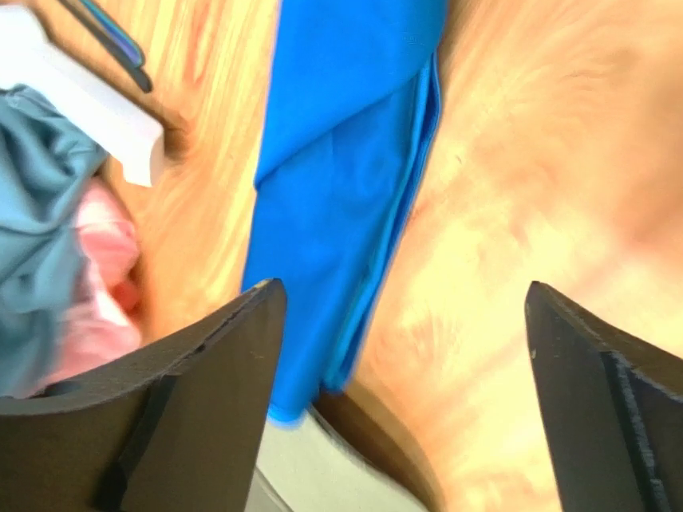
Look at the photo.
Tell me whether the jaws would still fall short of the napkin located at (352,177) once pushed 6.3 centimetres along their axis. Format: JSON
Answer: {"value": true}
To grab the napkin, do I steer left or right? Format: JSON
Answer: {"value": "left"}
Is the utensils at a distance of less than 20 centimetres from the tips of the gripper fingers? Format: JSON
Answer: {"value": false}
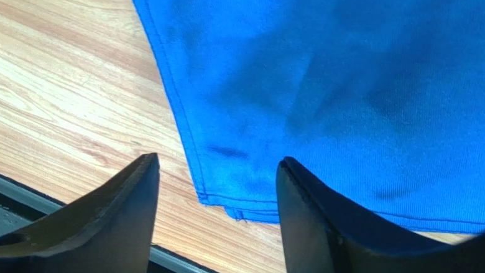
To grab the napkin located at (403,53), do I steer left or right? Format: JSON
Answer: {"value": "right"}
